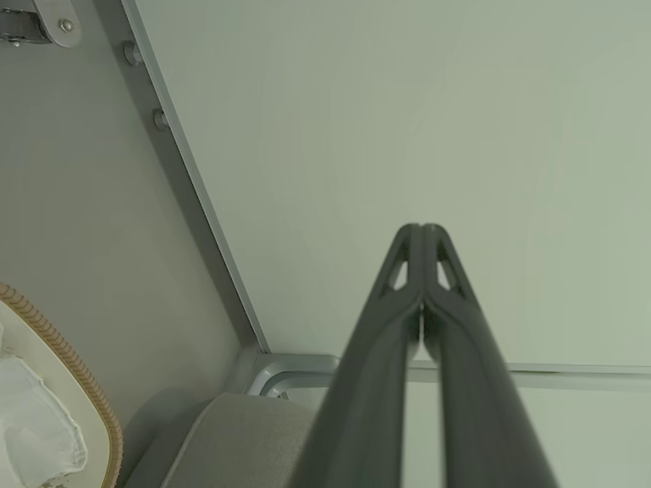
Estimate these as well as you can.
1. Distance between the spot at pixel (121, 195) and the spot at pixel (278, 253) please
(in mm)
264 millimeters
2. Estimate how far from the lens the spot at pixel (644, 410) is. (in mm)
765 millimeters
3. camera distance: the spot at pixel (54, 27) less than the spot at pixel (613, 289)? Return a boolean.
true
